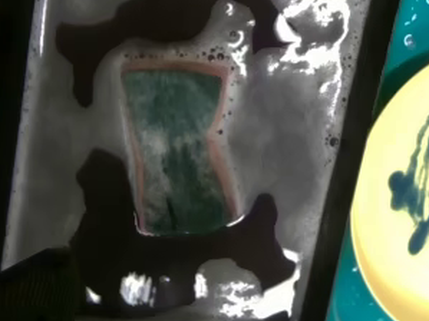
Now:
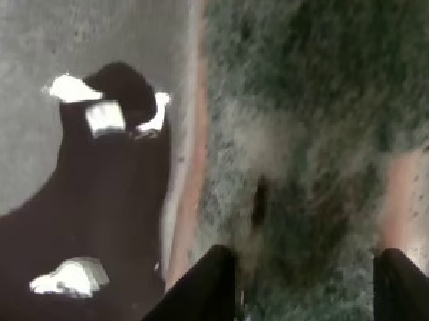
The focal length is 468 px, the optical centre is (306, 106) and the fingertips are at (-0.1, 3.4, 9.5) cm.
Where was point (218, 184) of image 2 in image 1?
[148, 163]
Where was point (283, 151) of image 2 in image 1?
[165, 142]
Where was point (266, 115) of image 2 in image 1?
[156, 131]
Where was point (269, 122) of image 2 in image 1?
[158, 134]
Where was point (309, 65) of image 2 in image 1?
[162, 110]
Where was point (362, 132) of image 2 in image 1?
[187, 127]
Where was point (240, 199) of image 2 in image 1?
[157, 165]
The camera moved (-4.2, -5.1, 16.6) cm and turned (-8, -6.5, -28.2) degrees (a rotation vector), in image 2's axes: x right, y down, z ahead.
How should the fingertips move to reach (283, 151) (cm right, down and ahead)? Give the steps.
Same point in image 1: (165, 142)
Lens distortion: small
Without the rotation = (165, 142) rotated by (8, 6.5, 28.2) degrees = (234, 22)
Parallax in y = 22 - 151 = -129 px
Pixels from centre = 22 - 106 = -84 px
Depth = (focal length × move down - pixels from centre × move ahead) / parallax = (468 × (-5.1) - (-84) × 16.6) / (-129) = (-2386.8 - (-1394.4)) / (-129) = -992.4 / (-129) = 7.7 cm
Right of the camera = (x - centre x) × depth / focal length = (283 - 306) × 7.7 / 468 = -0.4 cm
Down from the camera = (y - centre y) × depth / focal length = (151 - 106) × 7.7 / 468 = 0.7 cm
From the fingertips = (right, down, depth) - fingertips = (-0.4, 0.7, 7.7) - (-0.1, 3.4, 9.5) = (-0.3, -2.7, -1.8) cm
Between the fingers? no
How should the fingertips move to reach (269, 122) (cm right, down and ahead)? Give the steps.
Same point in image 1: (158, 134)
Lens distortion: small
Without the rotation = (158, 134) rotated by (8, 6.5, 28.2) degrees = (231, 12)
Parallax in y = 12 - 122 = -110 px
Pixels from centre = 12 - 106 = -94 px
Depth = (focal length × move down - pixels from centre × move ahead) / parallax = (468 × (-5.1) - (-94) × 16.6) / (-110) = (-2386.8 - (-1560.4)) / (-110) = -826.4 / (-110) = 7.5 cm
Right of the camera = (x - centre x) × depth / focal length = (269 - 306) × 7.5 / 468 = -0.6 cm
Down from the camera = (y - centre y) × depth / focal length = (122 - 106) × 7.5 / 468 = 0.3 cm
From the fingertips = (right, down, depth) - fingertips = (-0.6, 0.3, 7.5) - (-0.1, 3.4, 9.5) = (-0.5, -3.1, -2.0) cm
Between the fingers? no
